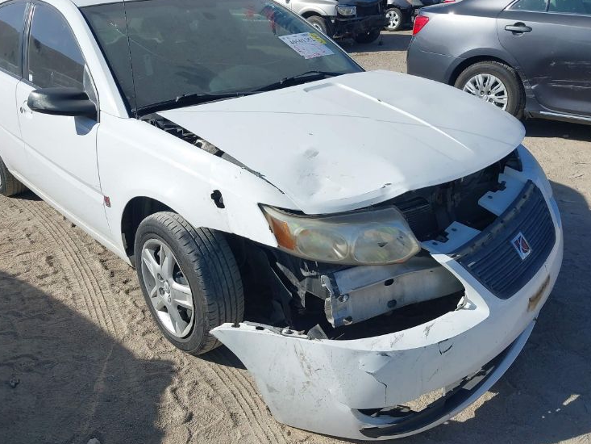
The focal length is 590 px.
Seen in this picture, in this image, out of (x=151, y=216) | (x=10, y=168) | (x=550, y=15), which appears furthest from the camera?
(x=550, y=15)

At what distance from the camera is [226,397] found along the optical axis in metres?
2.72

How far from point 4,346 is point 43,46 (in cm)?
180

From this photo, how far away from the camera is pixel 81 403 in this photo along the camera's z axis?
2.70 meters

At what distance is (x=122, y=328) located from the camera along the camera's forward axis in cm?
323

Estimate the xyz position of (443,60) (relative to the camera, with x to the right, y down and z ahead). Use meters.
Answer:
(1.49, -1.63, 6.02)

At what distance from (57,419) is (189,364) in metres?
0.64

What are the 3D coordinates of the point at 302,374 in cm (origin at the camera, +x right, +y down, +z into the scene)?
(3, 57, 222)

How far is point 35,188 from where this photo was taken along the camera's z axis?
165 inches

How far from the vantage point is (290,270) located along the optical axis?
2400 millimetres

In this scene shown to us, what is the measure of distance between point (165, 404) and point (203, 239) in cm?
78

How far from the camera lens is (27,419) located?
2.62 m

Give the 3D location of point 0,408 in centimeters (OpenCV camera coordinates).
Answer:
(-134, 85, 269)

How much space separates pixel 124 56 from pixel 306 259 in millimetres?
1661

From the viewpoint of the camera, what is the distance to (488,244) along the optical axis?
240cm

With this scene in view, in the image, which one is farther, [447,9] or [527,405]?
[447,9]

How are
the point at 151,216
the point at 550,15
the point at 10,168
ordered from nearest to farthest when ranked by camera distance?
the point at 151,216 < the point at 10,168 < the point at 550,15

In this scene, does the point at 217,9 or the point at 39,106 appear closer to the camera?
the point at 39,106

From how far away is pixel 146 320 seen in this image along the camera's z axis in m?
3.29

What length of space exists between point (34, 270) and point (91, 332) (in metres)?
0.92

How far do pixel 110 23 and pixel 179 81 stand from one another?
56cm

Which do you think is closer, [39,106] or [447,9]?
[39,106]

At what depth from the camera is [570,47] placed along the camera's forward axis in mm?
5261
